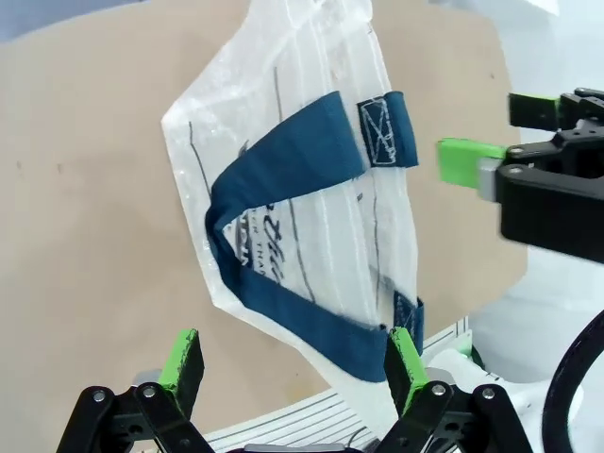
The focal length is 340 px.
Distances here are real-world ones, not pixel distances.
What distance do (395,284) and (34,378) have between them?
0.473 meters

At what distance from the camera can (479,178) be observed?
0.403 feet

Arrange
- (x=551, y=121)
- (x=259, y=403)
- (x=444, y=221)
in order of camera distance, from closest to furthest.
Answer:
(x=551, y=121) → (x=259, y=403) → (x=444, y=221)

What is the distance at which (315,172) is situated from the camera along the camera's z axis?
0.535 ft

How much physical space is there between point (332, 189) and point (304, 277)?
0.068 metres

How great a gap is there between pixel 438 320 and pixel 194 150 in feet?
1.617

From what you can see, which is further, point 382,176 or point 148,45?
point 148,45

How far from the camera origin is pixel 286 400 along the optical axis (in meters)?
0.482

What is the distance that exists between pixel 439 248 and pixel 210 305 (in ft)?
1.231

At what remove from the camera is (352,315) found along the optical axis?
0.183 meters

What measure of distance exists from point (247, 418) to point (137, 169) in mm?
384

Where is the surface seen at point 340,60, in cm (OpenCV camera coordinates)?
(2.0, -8.6, 15.8)

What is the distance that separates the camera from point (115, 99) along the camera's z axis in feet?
1.102

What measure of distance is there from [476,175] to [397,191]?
0.053 meters

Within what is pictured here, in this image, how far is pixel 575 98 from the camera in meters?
0.139

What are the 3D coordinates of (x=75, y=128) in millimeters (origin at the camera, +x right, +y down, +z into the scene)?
(-261, -119, 323)

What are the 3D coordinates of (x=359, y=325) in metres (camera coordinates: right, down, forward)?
(0.031, 0.051, 0.179)

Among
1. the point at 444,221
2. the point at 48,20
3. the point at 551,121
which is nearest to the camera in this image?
the point at 551,121

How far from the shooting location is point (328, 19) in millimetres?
153

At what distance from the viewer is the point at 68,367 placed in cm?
35.1

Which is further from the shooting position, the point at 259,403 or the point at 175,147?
the point at 259,403

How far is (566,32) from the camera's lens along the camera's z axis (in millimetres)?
639

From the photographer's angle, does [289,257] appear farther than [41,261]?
No
